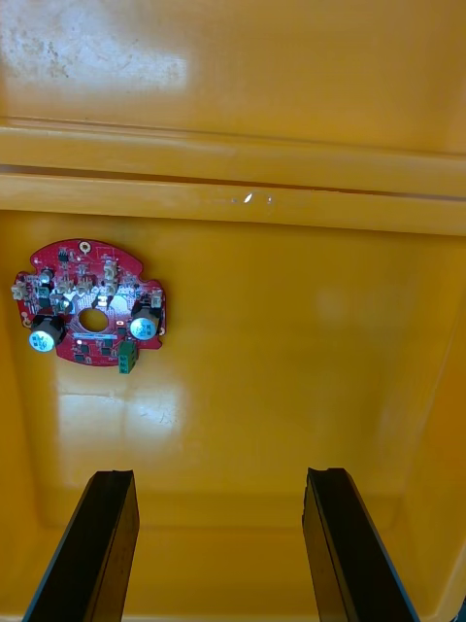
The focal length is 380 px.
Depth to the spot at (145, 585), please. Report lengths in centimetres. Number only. 28.5
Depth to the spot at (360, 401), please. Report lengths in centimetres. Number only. 28.0
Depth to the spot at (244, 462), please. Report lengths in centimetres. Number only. 29.7
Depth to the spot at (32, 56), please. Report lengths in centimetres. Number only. 19.4
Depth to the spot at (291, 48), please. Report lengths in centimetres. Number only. 19.6
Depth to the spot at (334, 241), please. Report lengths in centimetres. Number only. 23.4
